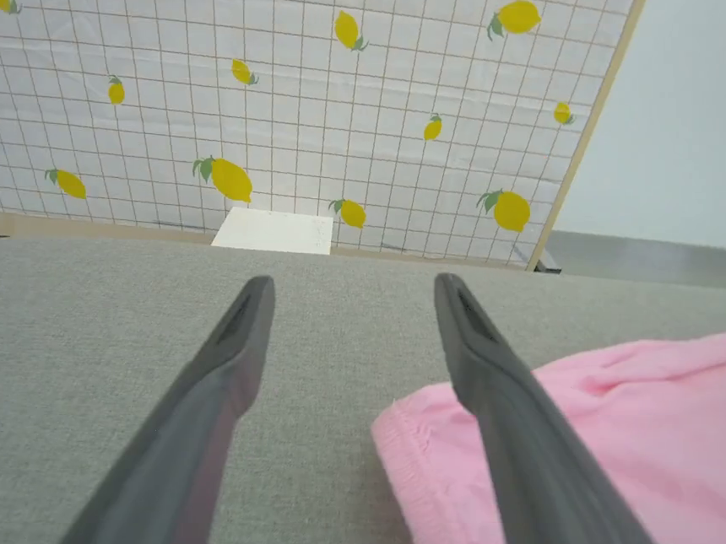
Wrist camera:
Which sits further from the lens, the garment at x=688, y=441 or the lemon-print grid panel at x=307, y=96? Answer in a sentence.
Between the lemon-print grid panel at x=307, y=96 and the garment at x=688, y=441, the greater distance from the camera belongs to the lemon-print grid panel.
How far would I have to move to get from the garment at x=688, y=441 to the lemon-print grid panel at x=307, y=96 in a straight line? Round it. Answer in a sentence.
The 3D distance between the garment at x=688, y=441 and the lemon-print grid panel at x=307, y=96 comes to 70 cm.
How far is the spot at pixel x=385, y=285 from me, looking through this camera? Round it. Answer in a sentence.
The camera sees the spot at pixel x=385, y=285 at a depth of 35 cm.
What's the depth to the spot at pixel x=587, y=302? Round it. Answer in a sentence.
The spot at pixel x=587, y=302 has a depth from the camera of 36 cm.
